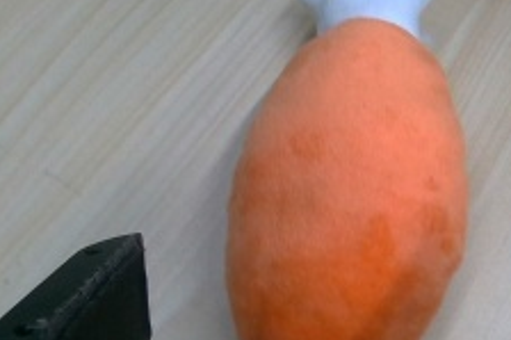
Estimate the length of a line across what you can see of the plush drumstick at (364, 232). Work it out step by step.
Actual size ~ 7.2 cm
Opposite edges: (228, 226), (465, 238)
Size in the image = sqrt((465 - 228)**2 + (238 - 226)**2) = 237 px
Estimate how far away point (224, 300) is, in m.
0.18
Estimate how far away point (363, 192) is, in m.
0.14
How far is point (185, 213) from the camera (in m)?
0.19
